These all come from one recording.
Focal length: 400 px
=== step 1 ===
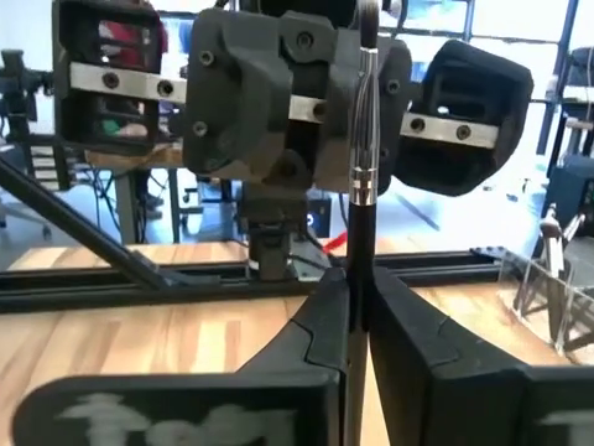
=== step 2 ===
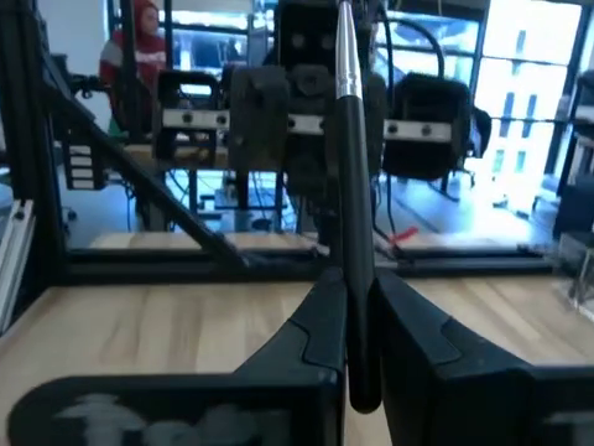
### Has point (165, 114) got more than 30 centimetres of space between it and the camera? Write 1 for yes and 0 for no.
0

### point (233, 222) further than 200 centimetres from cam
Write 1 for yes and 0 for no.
1

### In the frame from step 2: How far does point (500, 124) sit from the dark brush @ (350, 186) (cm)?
The straight-line distance between the dark brush @ (350, 186) and point (500, 124) is 517.8 centimetres.

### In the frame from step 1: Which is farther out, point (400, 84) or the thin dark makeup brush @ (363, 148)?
Between point (400, 84) and the thin dark makeup brush @ (363, 148), the greater distance from the camera belongs to point (400, 84).

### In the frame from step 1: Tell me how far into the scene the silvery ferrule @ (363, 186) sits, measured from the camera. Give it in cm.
As far as I can tell, the silvery ferrule @ (363, 186) is 9.5 centimetres from the camera.

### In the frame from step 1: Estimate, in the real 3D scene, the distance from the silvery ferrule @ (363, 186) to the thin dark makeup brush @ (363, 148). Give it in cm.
The distance of the silvery ferrule @ (363, 186) from the thin dark makeup brush @ (363, 148) is about 0.9 centimetres.

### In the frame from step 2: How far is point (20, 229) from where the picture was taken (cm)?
The depth of point (20, 229) is 45.1 centimetres.

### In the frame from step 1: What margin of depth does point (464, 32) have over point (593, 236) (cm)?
The depth gap between point (593, 236) and the farther point (464, 32) is 154.8 centimetres.

